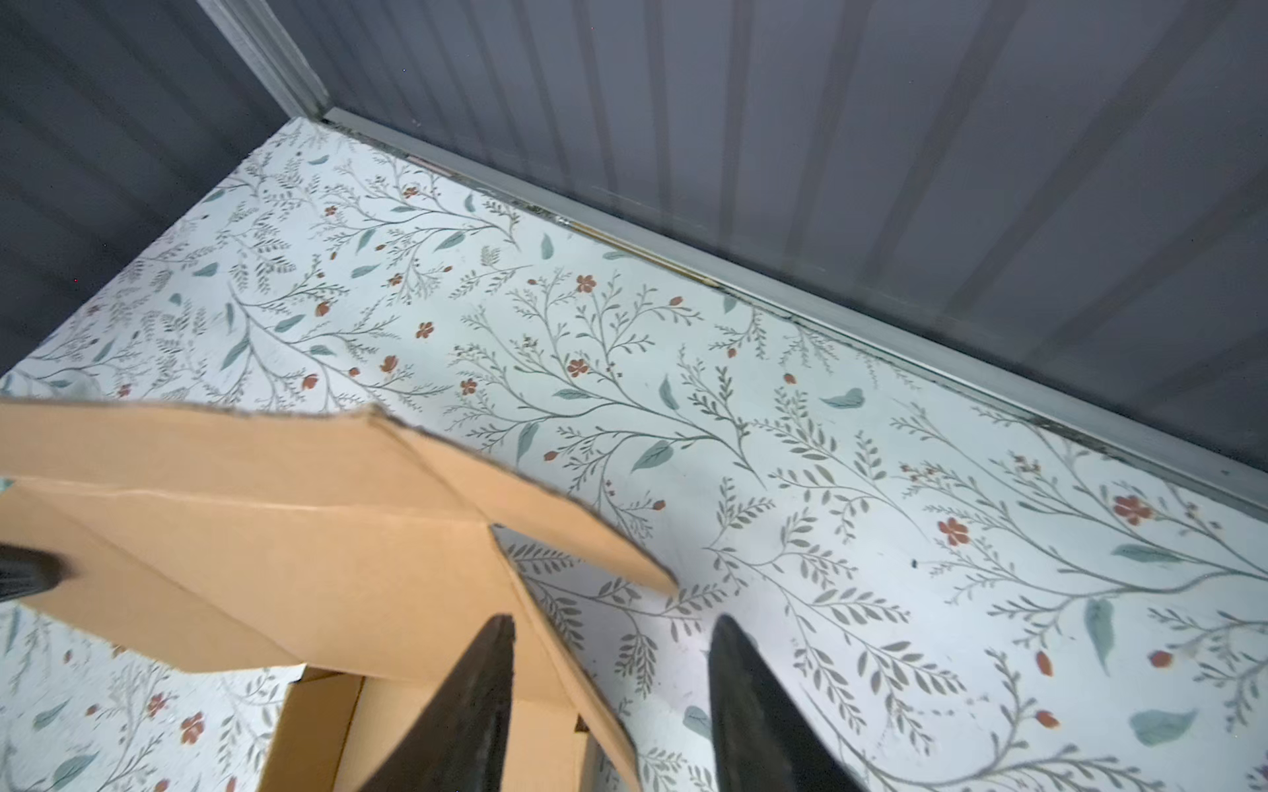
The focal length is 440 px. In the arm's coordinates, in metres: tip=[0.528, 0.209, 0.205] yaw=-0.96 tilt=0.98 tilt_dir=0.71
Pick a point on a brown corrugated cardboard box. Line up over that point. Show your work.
Brown corrugated cardboard box: pixel (253, 540)
Spot straight below the gripper: (663, 651)
Offset right in the picture ≈ -0.115 m
Offset up in the picture ≈ 0.026 m
Picture right, in the arm's axes = (cos(yaw), sin(yaw)) = (cos(-0.96), sin(-0.96)) = (0.574, -0.819)
Picture up, in the arm's axes = (-sin(yaw), cos(yaw)) = (0.819, 0.574)
Move = offset right × picture right + offset up × picture up = -0.115 × (0.574, -0.819) + 0.026 × (0.819, 0.574) = (-0.045, 0.109) m
Target = tip + move = (0.528, 0.209) + (-0.045, 0.109) = (0.483, 0.318) m
Length of the move = √((-0.045)² + 0.109²) = 0.118 m
Lined up already (within 0.02 m)? 0.118 ≥ 0.02, so no
